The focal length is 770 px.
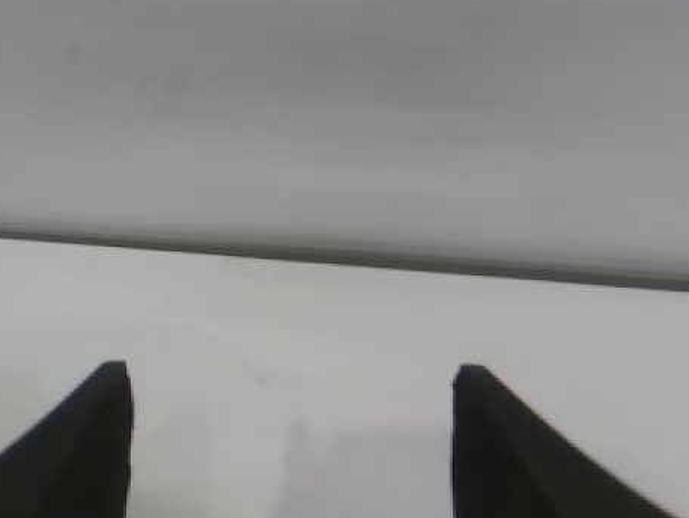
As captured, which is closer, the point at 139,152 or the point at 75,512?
the point at 75,512

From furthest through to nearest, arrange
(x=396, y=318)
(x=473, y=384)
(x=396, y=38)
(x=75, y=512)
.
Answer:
(x=396, y=318), (x=396, y=38), (x=473, y=384), (x=75, y=512)

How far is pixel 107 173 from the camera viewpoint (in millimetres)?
401

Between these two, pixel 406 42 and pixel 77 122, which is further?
pixel 77 122

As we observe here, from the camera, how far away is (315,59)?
0.32m

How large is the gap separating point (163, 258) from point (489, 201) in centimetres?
16.3

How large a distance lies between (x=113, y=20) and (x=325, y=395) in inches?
7.14

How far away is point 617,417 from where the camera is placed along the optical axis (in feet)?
1.02

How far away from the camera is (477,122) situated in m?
0.33

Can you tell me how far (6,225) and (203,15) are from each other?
0.670 feet

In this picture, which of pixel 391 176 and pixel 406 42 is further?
pixel 391 176

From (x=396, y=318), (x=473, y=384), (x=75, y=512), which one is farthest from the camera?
(x=396, y=318)

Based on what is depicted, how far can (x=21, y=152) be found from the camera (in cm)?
39.7

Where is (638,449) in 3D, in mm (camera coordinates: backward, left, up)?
(-304, -110, -71)

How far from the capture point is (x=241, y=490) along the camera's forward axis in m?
0.32

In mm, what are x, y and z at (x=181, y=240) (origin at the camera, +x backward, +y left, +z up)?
(-416, 89, 10)

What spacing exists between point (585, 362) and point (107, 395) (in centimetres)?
25.6

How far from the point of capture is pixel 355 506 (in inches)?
12.11

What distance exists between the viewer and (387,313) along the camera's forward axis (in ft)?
1.15

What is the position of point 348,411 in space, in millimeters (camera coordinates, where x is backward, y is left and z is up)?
(-325, -1, -63)

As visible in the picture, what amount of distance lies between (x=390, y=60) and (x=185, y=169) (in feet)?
0.42

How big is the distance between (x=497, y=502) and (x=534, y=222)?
280 millimetres

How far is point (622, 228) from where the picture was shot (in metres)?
0.36
